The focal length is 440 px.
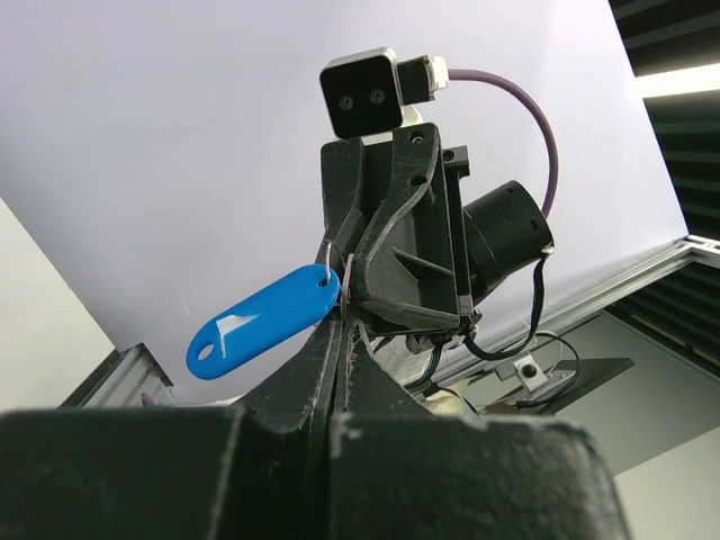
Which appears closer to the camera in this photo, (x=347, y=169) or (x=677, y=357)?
(x=347, y=169)

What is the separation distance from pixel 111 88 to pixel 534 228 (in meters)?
0.612

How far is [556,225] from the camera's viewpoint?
75.1 cm

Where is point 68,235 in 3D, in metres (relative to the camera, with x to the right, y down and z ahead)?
(-0.436, -0.059, 0.659)

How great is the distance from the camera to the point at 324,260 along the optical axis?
0.506 ft

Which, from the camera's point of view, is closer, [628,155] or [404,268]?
[404,268]

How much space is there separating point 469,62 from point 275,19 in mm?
294

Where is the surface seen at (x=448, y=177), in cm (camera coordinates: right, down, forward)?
(4.8, -5.2, 23.3)

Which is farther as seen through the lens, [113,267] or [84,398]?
[113,267]

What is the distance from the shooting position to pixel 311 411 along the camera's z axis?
7.4cm

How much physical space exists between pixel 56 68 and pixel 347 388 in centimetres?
72.4

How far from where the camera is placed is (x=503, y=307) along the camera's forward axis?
0.759 meters

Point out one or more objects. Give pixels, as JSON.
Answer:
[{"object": "keyring", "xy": [264, 322]}]

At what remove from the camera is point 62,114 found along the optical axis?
615mm

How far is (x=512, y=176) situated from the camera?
28.45 inches

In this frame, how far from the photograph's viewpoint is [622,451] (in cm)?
248.9

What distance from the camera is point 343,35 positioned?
0.639 m

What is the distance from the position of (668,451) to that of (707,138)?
1.648 m
